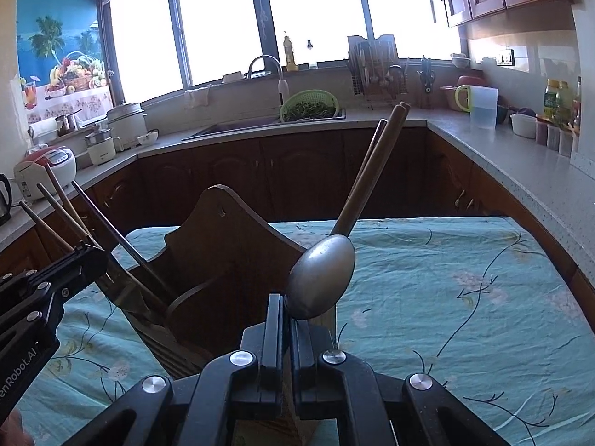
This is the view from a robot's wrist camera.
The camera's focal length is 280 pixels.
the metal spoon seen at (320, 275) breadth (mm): 21
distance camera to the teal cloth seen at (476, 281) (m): 0.288
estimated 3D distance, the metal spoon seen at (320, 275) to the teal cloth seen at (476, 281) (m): 0.300
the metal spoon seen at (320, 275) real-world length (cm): 3.8
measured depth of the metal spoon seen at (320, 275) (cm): 10.1
